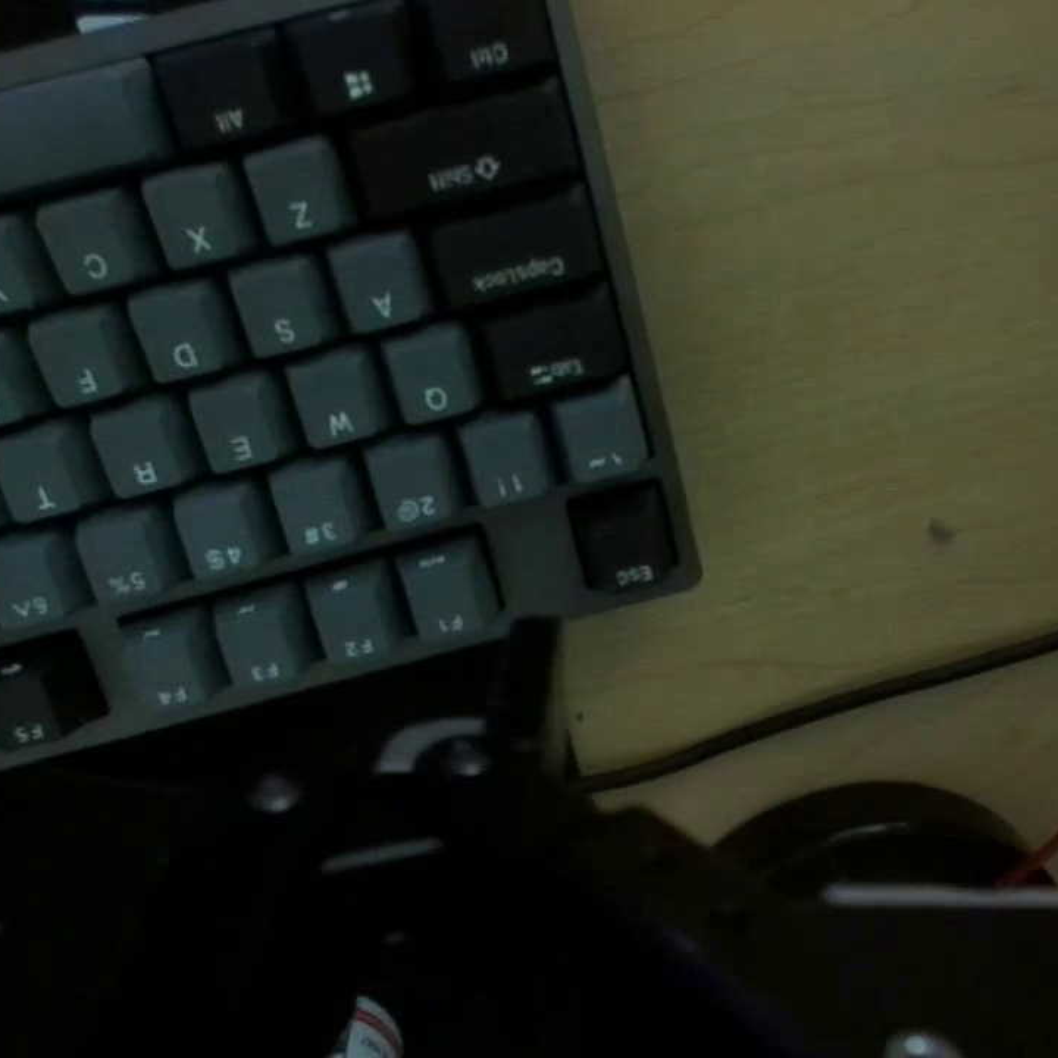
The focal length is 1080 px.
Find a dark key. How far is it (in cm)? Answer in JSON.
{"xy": [457, 152], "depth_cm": 20.1}
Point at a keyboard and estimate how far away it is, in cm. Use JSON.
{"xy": [196, 428], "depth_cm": 21.0}
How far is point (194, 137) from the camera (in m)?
0.20
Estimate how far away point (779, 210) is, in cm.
24.1
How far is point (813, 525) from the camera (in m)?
0.27
